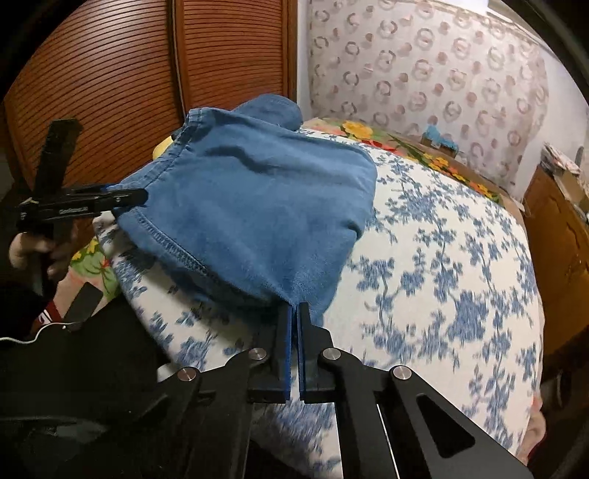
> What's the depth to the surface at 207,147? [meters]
0.283
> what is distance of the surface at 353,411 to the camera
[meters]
0.052
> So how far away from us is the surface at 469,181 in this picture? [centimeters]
100.3
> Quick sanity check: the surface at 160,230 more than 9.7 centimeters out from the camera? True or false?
true
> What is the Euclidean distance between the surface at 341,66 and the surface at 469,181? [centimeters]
148.5
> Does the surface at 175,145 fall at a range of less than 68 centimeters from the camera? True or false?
true
